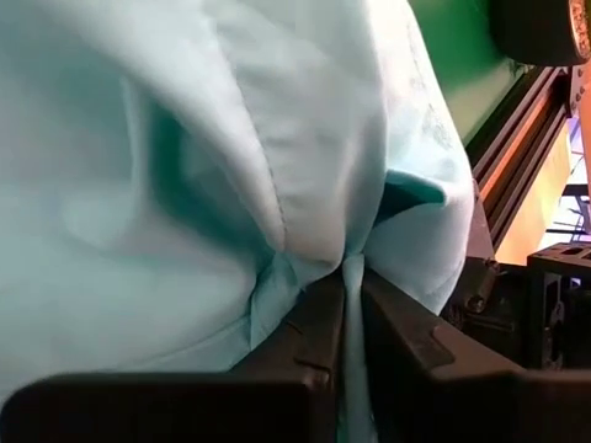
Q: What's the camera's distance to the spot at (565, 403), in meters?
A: 0.035 m
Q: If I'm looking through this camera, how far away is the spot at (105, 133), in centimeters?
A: 11.4 cm
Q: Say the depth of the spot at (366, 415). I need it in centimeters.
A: 8.4 cm
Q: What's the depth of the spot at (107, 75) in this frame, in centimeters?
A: 11.1 cm
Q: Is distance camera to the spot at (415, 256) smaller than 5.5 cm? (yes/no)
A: no
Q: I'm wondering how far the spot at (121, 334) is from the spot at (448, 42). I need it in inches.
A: 10.1 in
